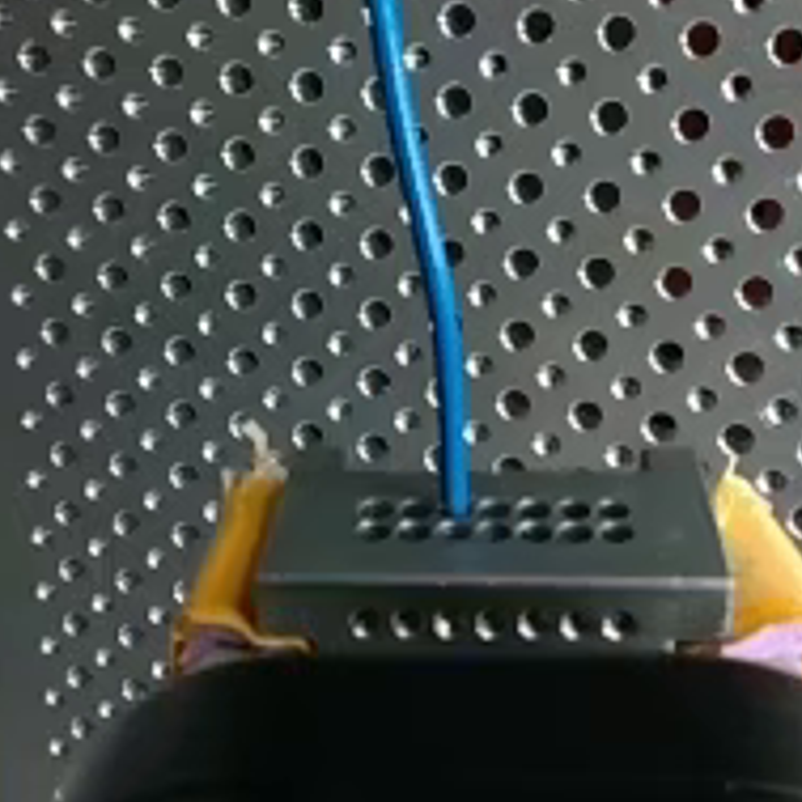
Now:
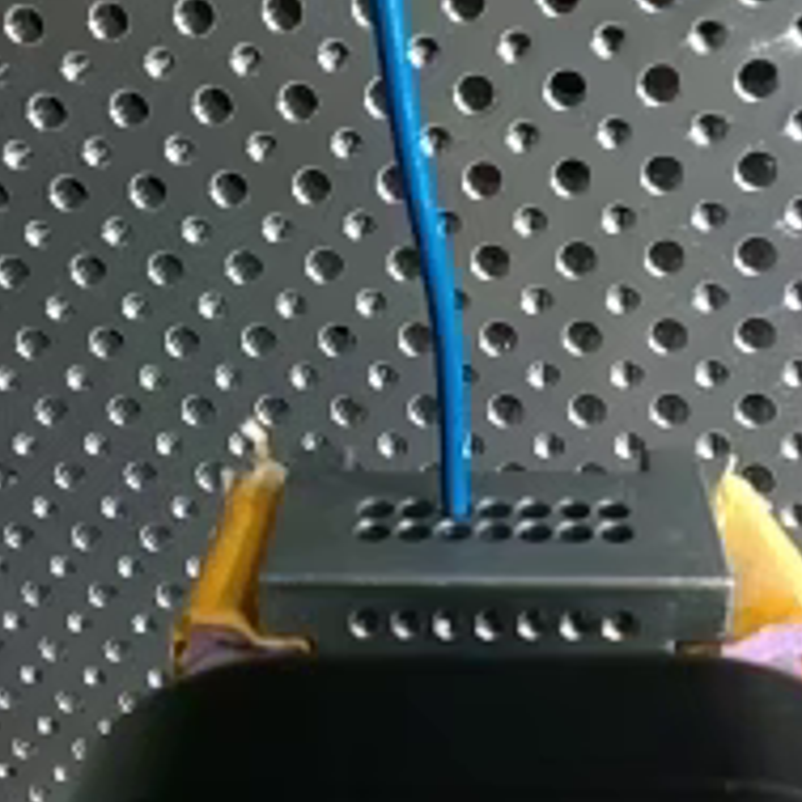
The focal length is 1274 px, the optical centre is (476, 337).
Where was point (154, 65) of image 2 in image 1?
[334, 409]
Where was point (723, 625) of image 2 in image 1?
on the gripper
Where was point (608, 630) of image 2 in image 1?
on the gripper
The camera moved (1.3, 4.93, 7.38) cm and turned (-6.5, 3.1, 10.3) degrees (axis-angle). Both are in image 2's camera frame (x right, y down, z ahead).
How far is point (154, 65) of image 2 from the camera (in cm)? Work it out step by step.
Same point in image 1: (334, 409)
Lens distortion: small
Without the rotation = (334, 409) rotated by (6.5, -3.1, -10.3) degrees = (267, 296)
Shift in y = 296 − 65 = 231 px
Pixels from centre = 296 − 337 = -41 px
Depth = (focal length × move down − pixels from centre × move ahead) ÷ shift = (1274 × 4.93 − (-41) × 7.38) ÷ 231 = (6280.82 − (-302.58)) ÷ 231 = 6583.4 ÷ 231 = 28.5 cm
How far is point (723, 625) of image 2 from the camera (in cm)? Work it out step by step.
Same point in image 1: it moves with the camera, so can't triangulate
Depth by eye ≈ 10.8 cm
